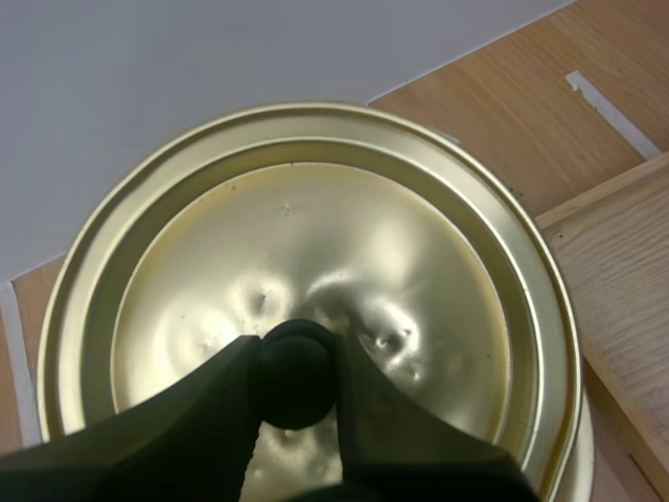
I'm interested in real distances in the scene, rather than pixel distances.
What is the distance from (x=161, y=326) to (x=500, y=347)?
120 millimetres

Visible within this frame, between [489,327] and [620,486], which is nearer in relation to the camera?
[489,327]

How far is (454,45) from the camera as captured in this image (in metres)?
0.320

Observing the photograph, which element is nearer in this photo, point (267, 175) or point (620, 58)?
point (267, 175)

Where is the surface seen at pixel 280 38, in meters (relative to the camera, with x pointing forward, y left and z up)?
(0.350, 0.053, 0.183)

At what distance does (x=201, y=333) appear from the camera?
5.71 inches

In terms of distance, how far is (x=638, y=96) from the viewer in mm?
288

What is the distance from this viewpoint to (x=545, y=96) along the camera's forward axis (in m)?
0.299

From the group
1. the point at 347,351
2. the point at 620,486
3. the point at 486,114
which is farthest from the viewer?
the point at 486,114

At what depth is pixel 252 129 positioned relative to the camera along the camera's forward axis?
0.144 metres

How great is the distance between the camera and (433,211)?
0.146m

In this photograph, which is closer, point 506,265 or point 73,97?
point 506,265

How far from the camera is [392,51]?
322 millimetres

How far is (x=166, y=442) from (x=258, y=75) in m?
0.329

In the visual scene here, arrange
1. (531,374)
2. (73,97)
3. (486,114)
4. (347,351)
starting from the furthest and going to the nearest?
(73,97) > (486,114) > (531,374) > (347,351)

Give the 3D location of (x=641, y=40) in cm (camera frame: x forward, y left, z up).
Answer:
(30.4, -22.6, 15.8)

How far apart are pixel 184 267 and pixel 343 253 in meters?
0.058

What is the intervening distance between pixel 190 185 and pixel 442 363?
0.359ft

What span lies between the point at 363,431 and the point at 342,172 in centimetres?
10.0

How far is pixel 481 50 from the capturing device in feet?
1.056

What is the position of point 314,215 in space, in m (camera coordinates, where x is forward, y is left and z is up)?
(0.148, 0.010, 0.012)

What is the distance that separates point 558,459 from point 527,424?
1.3cm

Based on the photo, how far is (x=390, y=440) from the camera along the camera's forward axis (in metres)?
0.062
